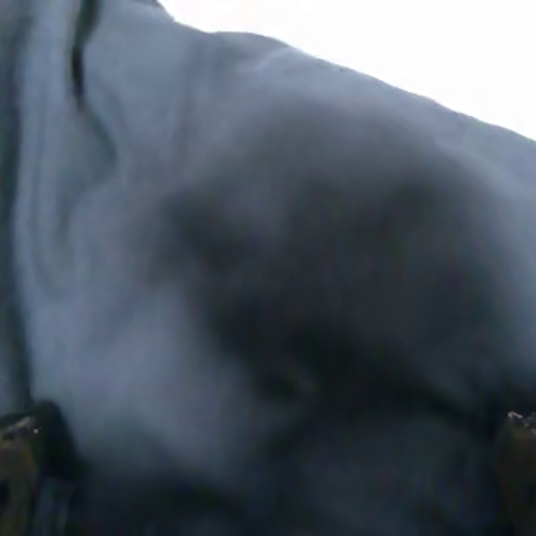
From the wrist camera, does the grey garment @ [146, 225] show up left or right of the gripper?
left
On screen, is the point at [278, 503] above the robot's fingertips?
no
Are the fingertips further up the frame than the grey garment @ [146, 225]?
no
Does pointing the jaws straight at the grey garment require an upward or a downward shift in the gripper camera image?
up
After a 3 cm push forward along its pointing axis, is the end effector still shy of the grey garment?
no
